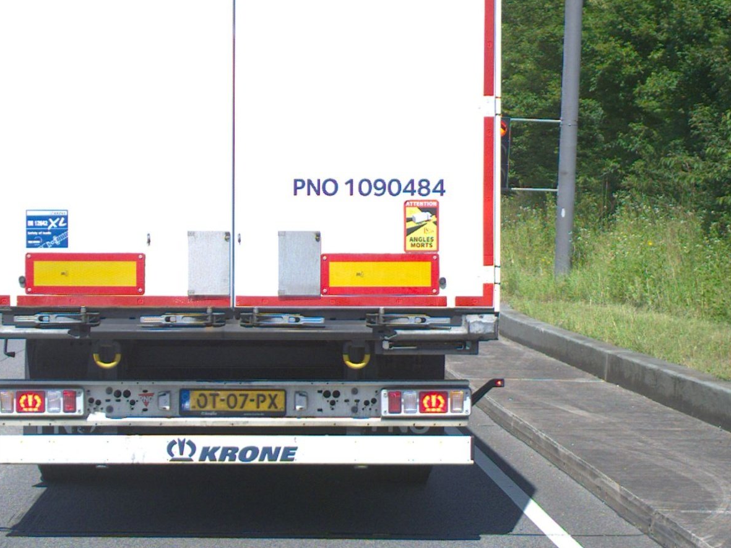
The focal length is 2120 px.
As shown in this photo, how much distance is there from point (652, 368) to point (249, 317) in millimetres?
9783

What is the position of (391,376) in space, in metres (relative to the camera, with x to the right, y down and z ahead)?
(0.15, 0.60, 12.44)

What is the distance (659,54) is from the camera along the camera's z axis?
3803cm

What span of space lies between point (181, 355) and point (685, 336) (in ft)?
40.6

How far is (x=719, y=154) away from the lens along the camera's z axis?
33201mm

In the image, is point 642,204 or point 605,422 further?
point 642,204

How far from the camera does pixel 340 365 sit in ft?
39.4

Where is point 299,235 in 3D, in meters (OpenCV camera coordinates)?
(-0.32, -0.19, 10.37)

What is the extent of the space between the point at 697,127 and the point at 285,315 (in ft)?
85.1

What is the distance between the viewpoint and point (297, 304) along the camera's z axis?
10379mm

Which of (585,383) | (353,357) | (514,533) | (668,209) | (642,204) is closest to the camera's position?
(514,533)

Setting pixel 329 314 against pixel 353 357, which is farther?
pixel 353 357

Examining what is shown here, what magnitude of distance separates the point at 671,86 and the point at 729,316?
9771mm

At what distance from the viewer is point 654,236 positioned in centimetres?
3333

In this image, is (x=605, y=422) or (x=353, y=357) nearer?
(x=353, y=357)

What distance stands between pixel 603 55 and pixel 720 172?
11797mm

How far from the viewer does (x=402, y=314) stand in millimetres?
10048

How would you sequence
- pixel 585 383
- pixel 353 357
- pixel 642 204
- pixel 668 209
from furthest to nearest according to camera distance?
pixel 642 204
pixel 668 209
pixel 585 383
pixel 353 357

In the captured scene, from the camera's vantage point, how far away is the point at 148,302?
1002 cm

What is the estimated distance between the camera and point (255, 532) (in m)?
10.8

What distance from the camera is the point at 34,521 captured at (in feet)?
36.8

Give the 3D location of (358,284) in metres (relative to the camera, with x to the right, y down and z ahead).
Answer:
(-0.03, 0.05, 10.03)

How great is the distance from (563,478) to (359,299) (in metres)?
4.14
